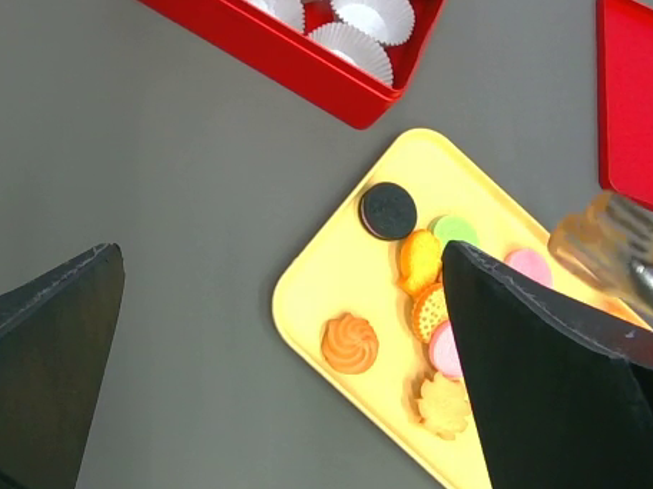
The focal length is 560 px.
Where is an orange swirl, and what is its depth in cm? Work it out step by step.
Pixel: (348, 341)
Edges: (342, 372), (358, 317)
Span in pixels = √((358 − 342)² + (372 − 317)²) = 57 px
Actual span ≈ 3.9 cm
Distance = focal length × actual span / span in pixels = 560 × 3.9 / 57 = 38.3 cm
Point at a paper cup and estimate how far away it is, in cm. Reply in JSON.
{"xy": [367, 3], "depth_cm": 48.8}
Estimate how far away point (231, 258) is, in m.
0.395
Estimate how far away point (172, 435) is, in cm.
34.7
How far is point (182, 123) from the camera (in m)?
0.417
